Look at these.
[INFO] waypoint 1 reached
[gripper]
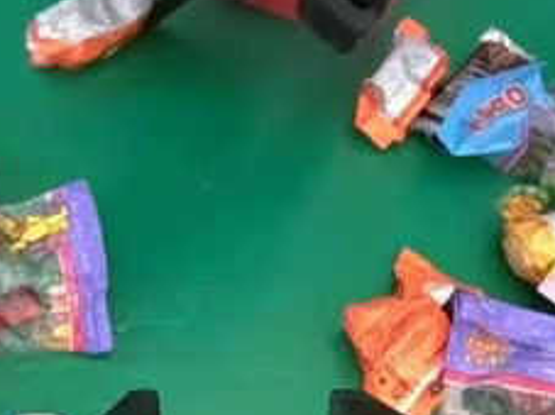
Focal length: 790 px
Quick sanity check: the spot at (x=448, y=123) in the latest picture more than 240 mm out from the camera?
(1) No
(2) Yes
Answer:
(2)
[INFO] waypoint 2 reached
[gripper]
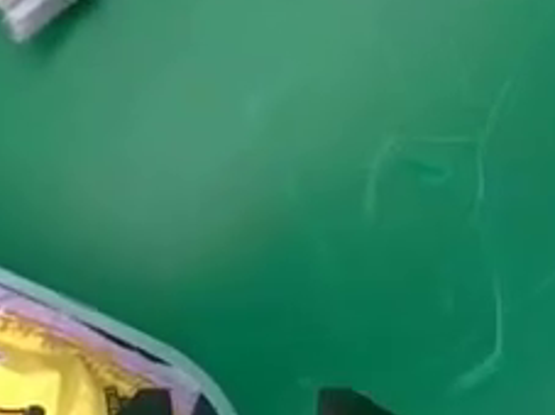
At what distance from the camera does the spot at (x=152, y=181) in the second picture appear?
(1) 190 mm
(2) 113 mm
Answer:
(1)
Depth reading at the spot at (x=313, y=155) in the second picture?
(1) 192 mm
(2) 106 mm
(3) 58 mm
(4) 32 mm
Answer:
(1)
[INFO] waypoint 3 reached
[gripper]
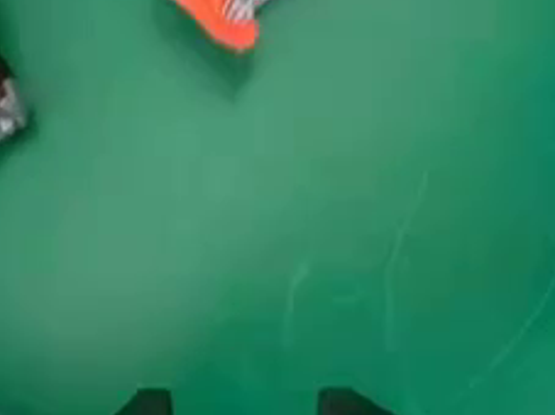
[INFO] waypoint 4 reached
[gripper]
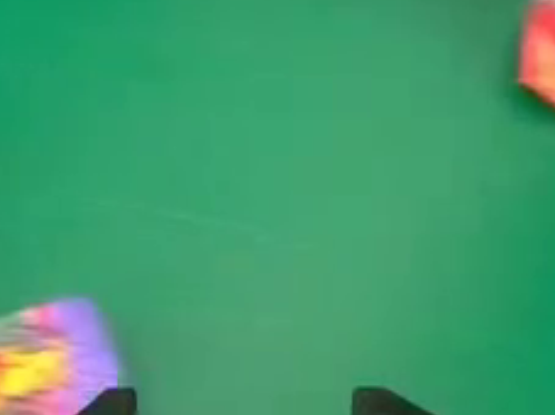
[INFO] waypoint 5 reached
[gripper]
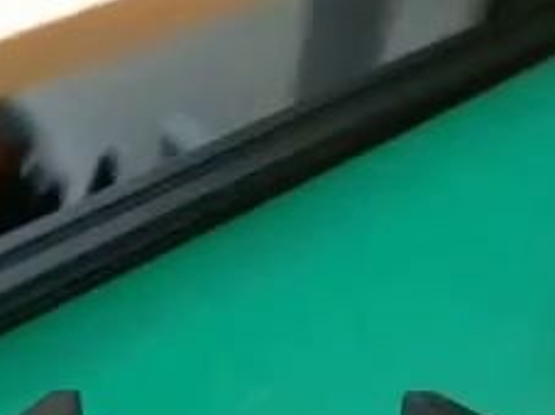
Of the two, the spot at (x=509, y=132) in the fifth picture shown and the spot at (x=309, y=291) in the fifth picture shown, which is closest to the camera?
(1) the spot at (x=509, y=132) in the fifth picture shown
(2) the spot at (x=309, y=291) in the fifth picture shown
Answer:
(2)
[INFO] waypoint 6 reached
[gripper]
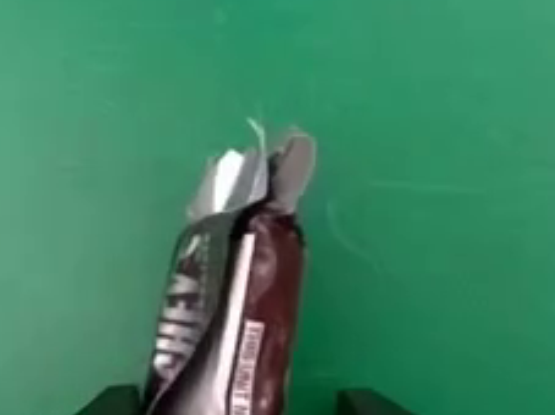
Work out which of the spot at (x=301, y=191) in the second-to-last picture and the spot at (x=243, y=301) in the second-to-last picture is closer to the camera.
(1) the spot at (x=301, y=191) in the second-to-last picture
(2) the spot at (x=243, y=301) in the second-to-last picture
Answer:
(2)
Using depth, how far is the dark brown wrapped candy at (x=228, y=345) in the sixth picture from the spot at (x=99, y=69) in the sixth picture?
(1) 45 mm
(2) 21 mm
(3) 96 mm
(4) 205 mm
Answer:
(1)
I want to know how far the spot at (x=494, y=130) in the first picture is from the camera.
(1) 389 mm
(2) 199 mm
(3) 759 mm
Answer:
(1)
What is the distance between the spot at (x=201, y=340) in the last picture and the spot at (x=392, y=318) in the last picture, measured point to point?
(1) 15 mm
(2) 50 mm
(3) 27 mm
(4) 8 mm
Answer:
(3)
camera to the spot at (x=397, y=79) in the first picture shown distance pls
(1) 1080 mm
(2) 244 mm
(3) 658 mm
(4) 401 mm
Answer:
(4)
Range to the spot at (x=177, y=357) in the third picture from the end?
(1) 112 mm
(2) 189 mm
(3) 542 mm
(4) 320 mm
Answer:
(2)
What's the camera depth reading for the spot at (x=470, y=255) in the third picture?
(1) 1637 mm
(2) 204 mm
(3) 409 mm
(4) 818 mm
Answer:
(2)
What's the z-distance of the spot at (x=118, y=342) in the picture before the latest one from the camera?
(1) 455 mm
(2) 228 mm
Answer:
(2)
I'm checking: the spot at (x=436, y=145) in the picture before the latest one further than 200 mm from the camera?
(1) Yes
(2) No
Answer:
(1)
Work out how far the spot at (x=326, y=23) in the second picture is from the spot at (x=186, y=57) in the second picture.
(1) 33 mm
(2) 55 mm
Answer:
(1)
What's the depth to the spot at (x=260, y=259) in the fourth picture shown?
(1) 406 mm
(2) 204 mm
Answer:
(2)
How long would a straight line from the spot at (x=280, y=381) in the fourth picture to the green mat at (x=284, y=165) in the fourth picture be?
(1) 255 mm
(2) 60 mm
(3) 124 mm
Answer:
(2)
